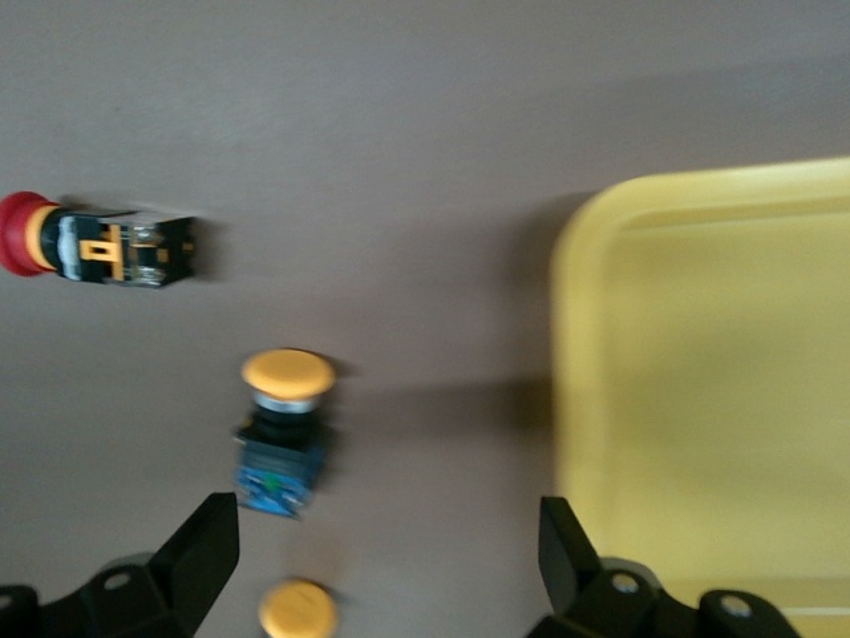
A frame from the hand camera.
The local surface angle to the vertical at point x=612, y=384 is 88 degrees.
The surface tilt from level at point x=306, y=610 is 67 degrees.
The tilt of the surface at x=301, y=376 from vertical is 22 degrees.
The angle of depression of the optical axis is 74 degrees.
